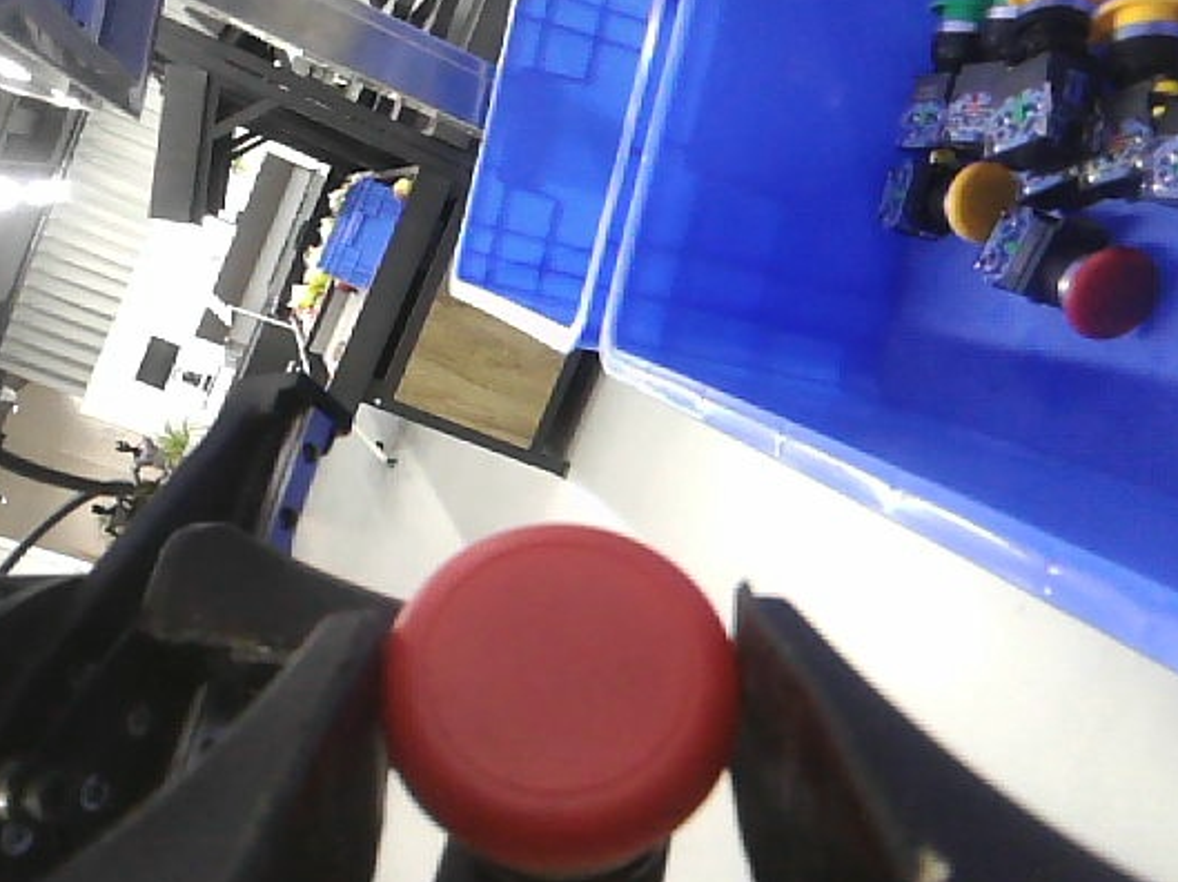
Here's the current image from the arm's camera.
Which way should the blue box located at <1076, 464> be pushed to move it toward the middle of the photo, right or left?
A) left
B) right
A)
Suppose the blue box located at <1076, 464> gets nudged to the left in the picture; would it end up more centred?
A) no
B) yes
B)
